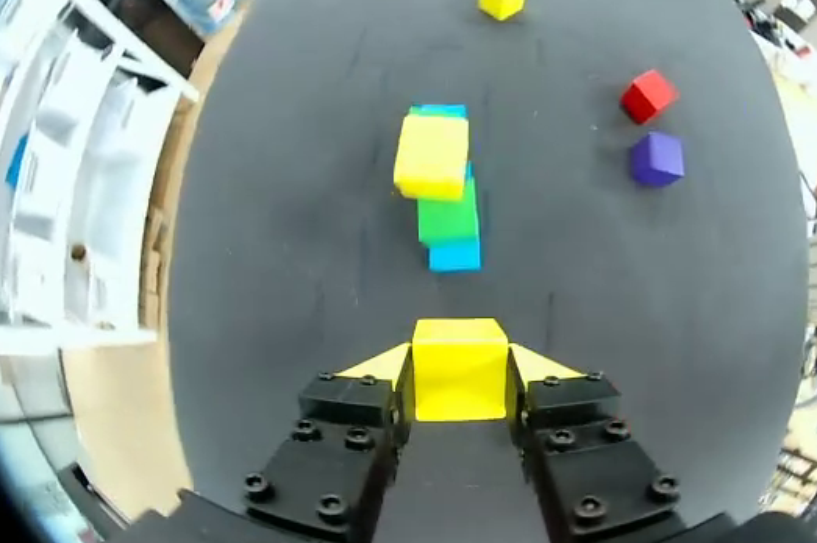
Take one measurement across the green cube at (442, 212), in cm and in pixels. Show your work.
True size: about 3.0 cm
Edges: (418, 215), (475, 209)
Size in pixels = sqrt((475 - 418)^2 + (215 - 209)^2) = 57 px
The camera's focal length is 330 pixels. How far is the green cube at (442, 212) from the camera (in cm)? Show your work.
Depth = focal length * true size / size in pixels = 330 * 3.0 / 57 = 17.4 cm
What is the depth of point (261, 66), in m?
0.262
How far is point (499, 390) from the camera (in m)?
0.099
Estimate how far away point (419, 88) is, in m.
0.249
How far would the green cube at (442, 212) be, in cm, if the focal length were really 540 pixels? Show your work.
Depth = focal length * true size / size in pixels = 540 * 3.0 / 57 = 28.4 cm
